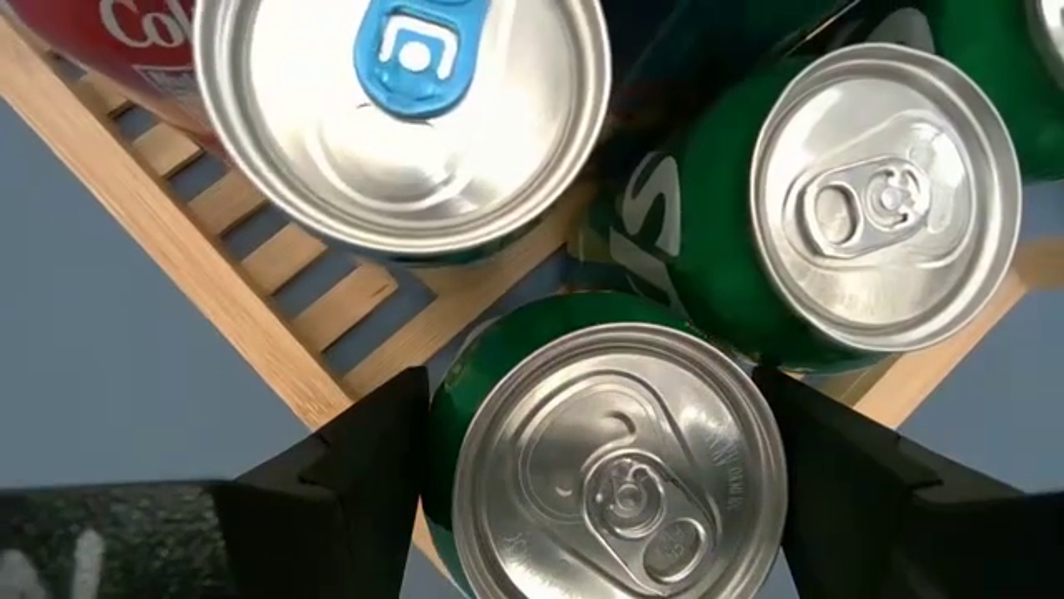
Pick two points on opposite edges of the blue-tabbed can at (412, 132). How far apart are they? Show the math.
Physical size ≈ 4.4 cm
Edge pixels: (218, 132), (599, 132)
Size in pixels = 599 − 218 = 381 px
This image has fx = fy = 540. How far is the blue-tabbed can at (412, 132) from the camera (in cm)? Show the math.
Distance from the camera = focal length × physical size / size in pixels = 540 × 4.4 / 381 = 6.2 cm
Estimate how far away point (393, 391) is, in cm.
8.9
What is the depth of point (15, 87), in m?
0.16
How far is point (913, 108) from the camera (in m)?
0.09
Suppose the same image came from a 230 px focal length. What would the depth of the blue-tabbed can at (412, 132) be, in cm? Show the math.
Distance from the camera = focal length × physical size / size in pixels = 230 × 4.4 / 381 = 2.7 cm
